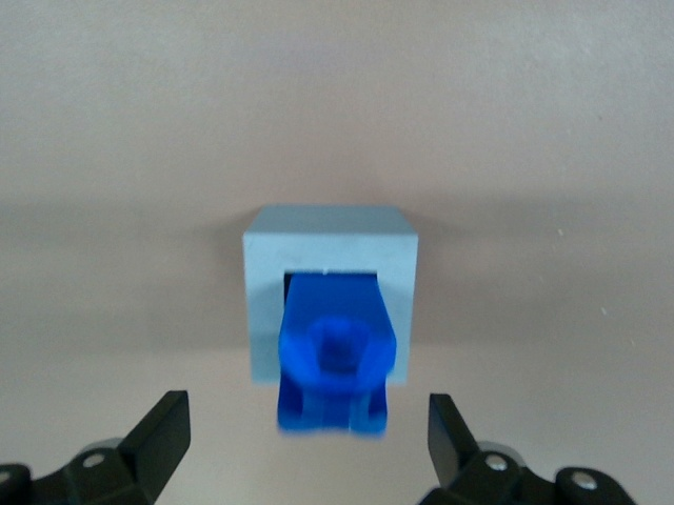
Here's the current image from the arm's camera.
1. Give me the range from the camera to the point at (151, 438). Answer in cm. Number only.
11.0
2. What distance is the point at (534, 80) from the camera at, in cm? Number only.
26.6
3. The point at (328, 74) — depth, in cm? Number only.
25.9
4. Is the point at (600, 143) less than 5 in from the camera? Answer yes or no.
No
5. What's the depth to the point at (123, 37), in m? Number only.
0.247
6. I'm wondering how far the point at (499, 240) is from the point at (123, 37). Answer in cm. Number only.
28.4
